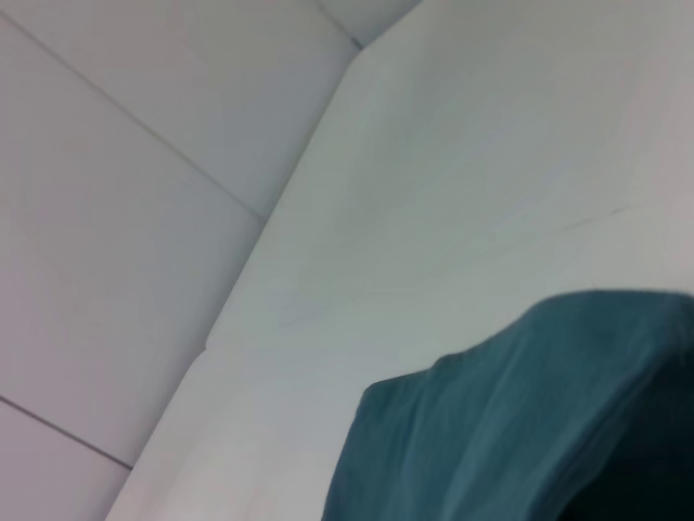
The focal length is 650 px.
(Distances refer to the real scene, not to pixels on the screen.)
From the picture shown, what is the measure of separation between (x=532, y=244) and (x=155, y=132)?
62.6 cm

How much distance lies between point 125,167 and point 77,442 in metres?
0.346

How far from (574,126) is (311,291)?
0.313 meters

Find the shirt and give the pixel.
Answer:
[522,413]

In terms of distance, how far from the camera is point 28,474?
736 mm

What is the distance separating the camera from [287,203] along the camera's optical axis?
933mm

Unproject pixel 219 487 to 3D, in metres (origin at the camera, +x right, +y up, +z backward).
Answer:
(-0.118, -0.198, -0.582)

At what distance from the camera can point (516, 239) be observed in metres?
0.453

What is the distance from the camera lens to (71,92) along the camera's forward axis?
835 mm

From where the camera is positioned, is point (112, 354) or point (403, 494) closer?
point (403, 494)

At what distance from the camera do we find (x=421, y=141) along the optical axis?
687mm

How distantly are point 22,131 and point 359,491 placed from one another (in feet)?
2.056

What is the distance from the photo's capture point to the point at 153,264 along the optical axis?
865 mm

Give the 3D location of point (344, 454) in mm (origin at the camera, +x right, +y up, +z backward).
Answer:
(-6, -127, -439)

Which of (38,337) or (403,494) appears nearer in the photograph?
(403,494)

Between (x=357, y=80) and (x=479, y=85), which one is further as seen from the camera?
(x=357, y=80)

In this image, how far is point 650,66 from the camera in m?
0.455

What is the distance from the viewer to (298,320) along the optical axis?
2.171ft
